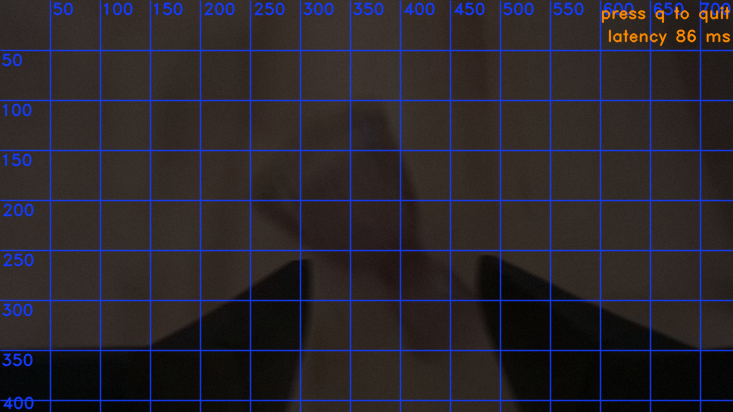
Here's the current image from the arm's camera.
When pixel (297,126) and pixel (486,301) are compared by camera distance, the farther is pixel (297,126).
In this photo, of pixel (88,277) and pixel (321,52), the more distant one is pixel (321,52).
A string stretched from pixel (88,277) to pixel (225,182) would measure 8 cm.
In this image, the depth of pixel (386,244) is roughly 18 cm.
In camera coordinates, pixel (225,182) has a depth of 20 cm.
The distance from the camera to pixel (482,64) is 22 cm.
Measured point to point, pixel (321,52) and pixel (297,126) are 5 cm apart.
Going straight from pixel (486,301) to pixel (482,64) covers 17 cm.
